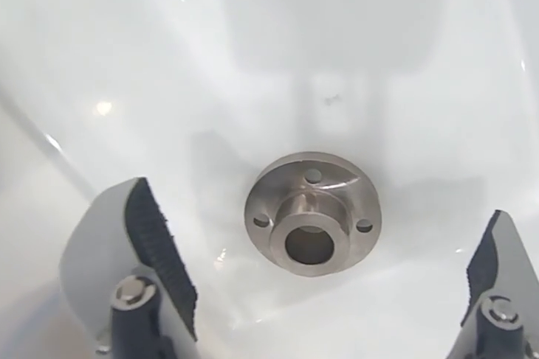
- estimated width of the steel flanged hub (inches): 2.1
